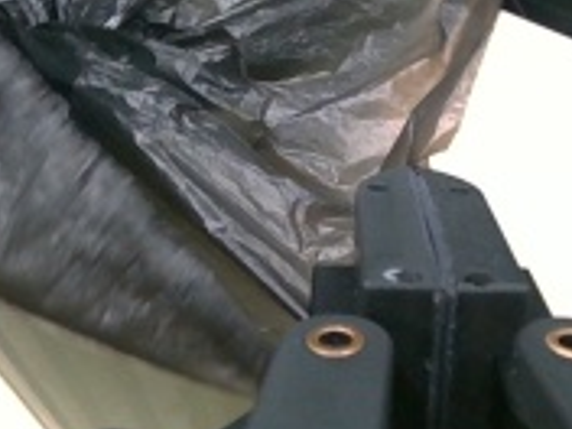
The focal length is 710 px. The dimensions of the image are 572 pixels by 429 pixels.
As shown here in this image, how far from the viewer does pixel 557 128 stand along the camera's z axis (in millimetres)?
474

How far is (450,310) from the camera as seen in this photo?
0.08 m

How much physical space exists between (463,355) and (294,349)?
0.066 feet

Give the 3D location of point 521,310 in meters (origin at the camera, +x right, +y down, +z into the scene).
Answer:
(0.026, 0.010, 0.076)

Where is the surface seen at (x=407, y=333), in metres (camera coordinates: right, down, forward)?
(0.014, 0.013, 0.078)

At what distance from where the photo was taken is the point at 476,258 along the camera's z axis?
0.08 meters

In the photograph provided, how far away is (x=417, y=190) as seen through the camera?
107 millimetres

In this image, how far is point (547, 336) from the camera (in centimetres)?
7.0

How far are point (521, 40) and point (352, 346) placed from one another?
0.56m

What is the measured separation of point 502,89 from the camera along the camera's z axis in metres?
0.52

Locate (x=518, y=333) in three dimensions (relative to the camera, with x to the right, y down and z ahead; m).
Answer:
(0.026, 0.013, 0.077)

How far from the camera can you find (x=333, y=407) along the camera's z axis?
0.06 metres

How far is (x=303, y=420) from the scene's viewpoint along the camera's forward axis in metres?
0.06

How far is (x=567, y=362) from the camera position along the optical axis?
0.215 feet
